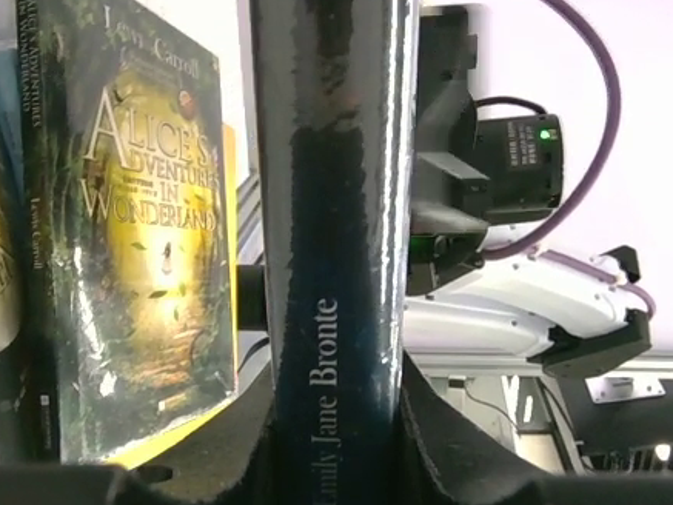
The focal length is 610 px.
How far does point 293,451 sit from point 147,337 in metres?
0.217

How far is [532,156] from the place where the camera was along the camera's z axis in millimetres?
339

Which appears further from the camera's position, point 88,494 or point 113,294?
point 113,294

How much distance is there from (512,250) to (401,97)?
383 millimetres

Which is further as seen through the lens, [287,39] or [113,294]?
[113,294]

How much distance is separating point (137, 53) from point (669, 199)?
74.0 cm

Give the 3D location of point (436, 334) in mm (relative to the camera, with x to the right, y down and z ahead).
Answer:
(91, 75, 547)

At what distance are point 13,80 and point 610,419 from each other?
1003mm

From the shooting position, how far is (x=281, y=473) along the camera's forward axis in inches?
3.39

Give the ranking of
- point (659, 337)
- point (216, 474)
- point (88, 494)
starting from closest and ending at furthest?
point (88, 494), point (216, 474), point (659, 337)

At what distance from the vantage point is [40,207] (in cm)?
23.9

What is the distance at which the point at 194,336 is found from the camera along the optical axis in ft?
1.102

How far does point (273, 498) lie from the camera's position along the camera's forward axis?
0.079 metres

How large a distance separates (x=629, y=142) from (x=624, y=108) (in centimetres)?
4.5

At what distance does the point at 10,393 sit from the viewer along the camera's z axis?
0.223 m

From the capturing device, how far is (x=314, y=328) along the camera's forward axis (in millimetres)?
87

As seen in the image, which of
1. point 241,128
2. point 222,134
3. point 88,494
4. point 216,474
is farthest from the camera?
point 241,128

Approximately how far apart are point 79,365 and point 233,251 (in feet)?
0.572

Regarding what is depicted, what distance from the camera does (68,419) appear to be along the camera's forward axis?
0.790 ft

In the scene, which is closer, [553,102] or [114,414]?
[114,414]

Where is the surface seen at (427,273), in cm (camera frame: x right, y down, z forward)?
(6.1, 1.4, 40.4)

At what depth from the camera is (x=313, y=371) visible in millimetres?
89

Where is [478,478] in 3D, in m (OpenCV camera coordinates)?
(0.017, 0.026, 0.069)
